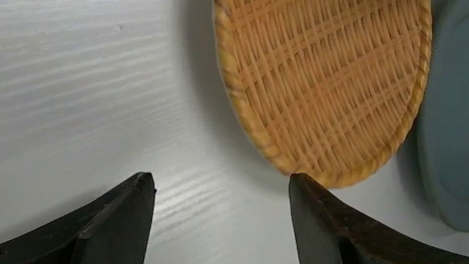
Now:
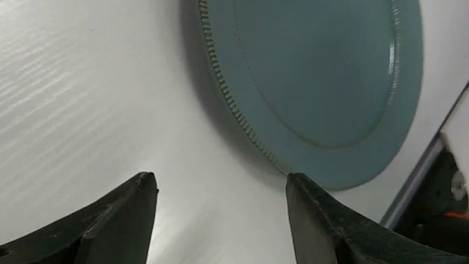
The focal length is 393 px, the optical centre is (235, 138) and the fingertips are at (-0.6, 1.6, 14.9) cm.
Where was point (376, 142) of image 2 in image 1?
out of view
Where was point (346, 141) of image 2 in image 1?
[465, 195]
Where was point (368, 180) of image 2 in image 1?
out of view
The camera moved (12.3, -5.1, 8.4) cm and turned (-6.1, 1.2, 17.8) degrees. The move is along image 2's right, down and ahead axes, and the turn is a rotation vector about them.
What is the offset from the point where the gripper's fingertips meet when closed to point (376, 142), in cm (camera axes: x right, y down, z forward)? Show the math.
Match in image 1: out of view, so can't triangulate
Depth ≈ 28.7 cm
Right of the camera = (x - centre x) * depth / focal length = (376 - 235) * 28.7 / 393 = 10.3 cm
Down from the camera = (y - centre y) * depth / focal length = (142 - 138) * 28.7 / 393 = 0.3 cm
From the fingertips = (right, down, depth) - fingertips = (10.3, 0.3, 28.7) - (-0.6, 1.6, 14.9) = (10.9, -1.3, 13.8) cm
Between the fingers? no
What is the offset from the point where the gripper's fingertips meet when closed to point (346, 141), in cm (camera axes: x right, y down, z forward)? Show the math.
Match in image 1: (465, 195)
Lens distortion: small
Corrected for the turn = (465, 195) rotated by (6.1, -1.2, -17.8) degrees = (454, 82)
Disparity in x = 454 - 346 = 108 px
Pixels from centre = 454 - 235 = 219 px
Depth = (focal length * move right - pixels from centre * move ahead) / disparity = (393 * 12.3 - 219 * 8.4) / 108 = (4833.9 - 1839.6) / 108 = 2994.3 / 108 = 27.7 cm
Right of the camera = (x - centre x) * depth / focal length = (346 - 235) * 27.7 / 393 = 7.8 cm
Down from the camera = (y - centre y) * depth / focal length = (141 - 138) * 27.7 / 393 = 0.2 cm
From the fingertips = (right, down, depth) - fingertips = (7.8, 0.2, 27.7) - (-0.6, 1.6, 14.9) = (8.4, -1.4, 12.8) cm
Between the fingers? no
